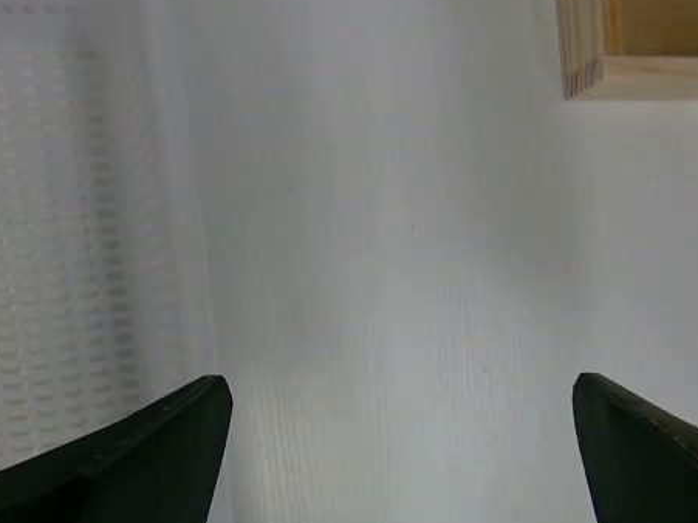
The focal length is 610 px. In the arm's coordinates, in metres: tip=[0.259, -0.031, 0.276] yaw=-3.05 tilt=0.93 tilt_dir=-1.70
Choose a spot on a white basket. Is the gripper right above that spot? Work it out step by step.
White basket: at (51, 294)
Going straight down, the gripper lands at: (295, 352)
Offset right in the picture ~ -0.145 m
Offset up in the picture ~ 0.037 m
Picture right, in the arm's axes = (cos(yaw), sin(yaw)) = (cos(-3.05), sin(-3.05)) = (-0.996, -0.091)
Picture up, in the arm's axes = (-sin(yaw), cos(yaw)) = (0.091, -0.996)
Move = offset right * picture right + offset up * picture up = -0.145 * (-0.996, -0.091) + 0.037 * (0.091, -0.996) = (0.148, -0.024) m
Target = tip + move = (0.259, -0.031) + (0.148, -0.024) = (0.407, -0.055) m
Length of the move = sqrt(0.148**2 + (-0.024)**2) = 0.150 m
Lined up (within 0.02 m)? 0.150 >= 0.02, so no
